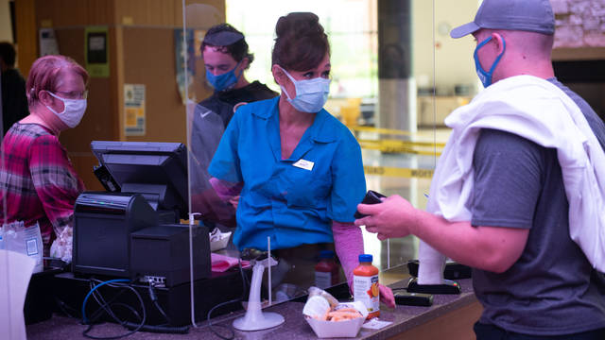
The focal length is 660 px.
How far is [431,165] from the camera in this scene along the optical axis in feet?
22.0

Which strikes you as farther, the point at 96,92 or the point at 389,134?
the point at 389,134

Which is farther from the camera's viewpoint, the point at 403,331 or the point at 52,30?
the point at 52,30

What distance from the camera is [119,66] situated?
4902 mm

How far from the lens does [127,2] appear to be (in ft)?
16.1

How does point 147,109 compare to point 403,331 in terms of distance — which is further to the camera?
point 147,109

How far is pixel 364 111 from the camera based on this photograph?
559 cm

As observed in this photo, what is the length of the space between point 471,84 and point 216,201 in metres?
8.08

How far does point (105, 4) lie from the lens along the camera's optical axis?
4.89 meters

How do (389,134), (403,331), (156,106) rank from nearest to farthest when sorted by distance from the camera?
(403,331) → (156,106) → (389,134)

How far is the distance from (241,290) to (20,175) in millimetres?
929

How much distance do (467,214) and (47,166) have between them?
5.13 feet

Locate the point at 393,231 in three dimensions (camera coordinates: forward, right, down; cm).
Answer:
(161, 22, 15)

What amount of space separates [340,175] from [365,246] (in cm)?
40

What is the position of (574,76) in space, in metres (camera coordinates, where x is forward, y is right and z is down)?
(4.06, 1.66, -0.57)

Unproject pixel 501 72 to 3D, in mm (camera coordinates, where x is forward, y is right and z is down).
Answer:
(1608, 481, -237)

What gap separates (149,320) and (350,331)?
599 millimetres

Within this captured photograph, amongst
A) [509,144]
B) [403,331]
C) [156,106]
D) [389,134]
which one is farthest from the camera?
[389,134]

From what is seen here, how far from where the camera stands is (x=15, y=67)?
5105 millimetres

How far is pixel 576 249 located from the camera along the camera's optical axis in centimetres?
152

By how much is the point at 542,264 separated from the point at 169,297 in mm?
1033

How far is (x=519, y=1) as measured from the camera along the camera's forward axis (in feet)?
5.12

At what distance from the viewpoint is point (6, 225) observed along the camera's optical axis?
6.95ft
